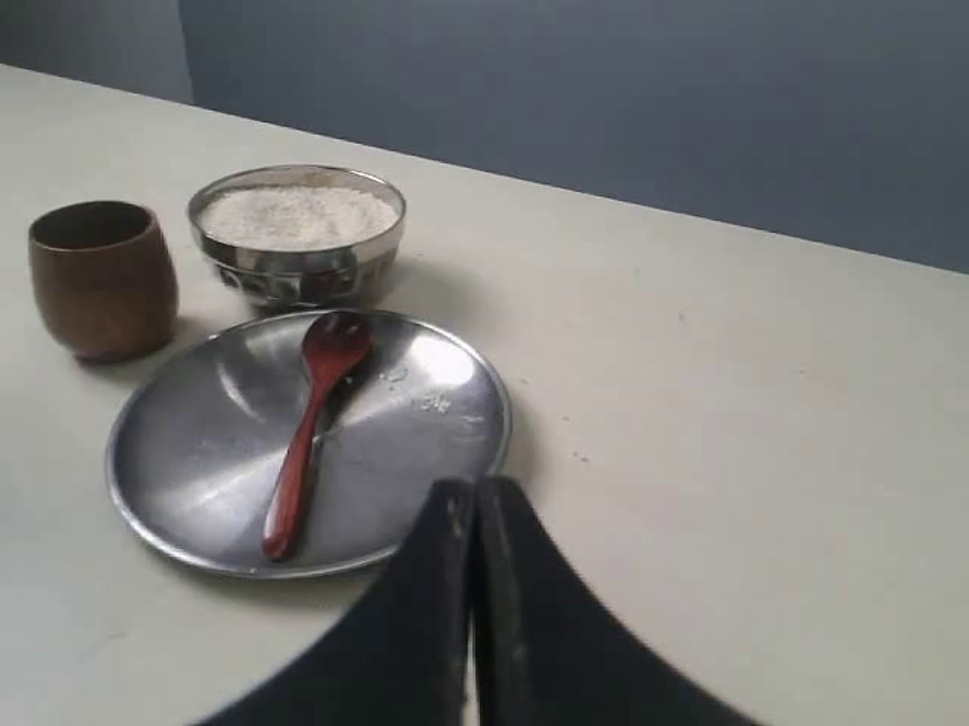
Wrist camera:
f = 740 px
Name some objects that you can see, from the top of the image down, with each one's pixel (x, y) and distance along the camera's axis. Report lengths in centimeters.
1. metal bowl: [352, 274], 46.4 cm
2. brown cup: [105, 283], 40.2 cm
3. red spoon: [333, 345], 44.1 cm
4. round metal tray: [194, 456], 38.0 cm

